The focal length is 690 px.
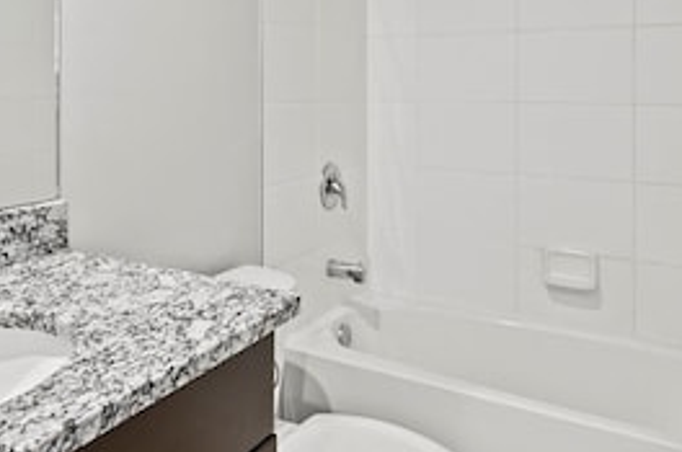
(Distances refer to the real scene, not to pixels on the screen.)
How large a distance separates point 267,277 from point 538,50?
1.30 metres

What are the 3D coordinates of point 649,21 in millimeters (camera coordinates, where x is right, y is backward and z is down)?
(960, -2275, -664)

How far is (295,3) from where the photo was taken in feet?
7.05

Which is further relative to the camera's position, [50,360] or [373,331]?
[373,331]

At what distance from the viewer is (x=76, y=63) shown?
51.5 inches

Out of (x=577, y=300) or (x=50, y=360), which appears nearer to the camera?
(x=50, y=360)

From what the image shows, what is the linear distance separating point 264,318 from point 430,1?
1.88 m

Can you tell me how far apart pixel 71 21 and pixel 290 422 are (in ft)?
4.20

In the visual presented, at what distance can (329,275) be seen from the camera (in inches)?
96.1

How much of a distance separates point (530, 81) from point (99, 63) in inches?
62.6

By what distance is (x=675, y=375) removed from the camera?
7.59ft

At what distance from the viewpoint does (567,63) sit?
7.84 ft

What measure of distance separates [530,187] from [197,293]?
1.73m

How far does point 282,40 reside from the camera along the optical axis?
6.86ft

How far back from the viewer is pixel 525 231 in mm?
2546

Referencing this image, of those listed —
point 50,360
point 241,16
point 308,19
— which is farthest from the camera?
point 308,19

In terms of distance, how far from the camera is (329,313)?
7.74 ft

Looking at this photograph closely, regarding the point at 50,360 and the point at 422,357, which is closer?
the point at 50,360

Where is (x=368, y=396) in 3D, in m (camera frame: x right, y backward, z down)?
(0.05, -2.05, 0.46)

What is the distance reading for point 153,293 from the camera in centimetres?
104

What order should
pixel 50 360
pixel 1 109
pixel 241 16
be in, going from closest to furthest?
pixel 50 360 < pixel 1 109 < pixel 241 16

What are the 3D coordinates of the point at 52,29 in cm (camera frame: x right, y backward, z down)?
(-57, -125, -39)

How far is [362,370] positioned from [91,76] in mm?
1141
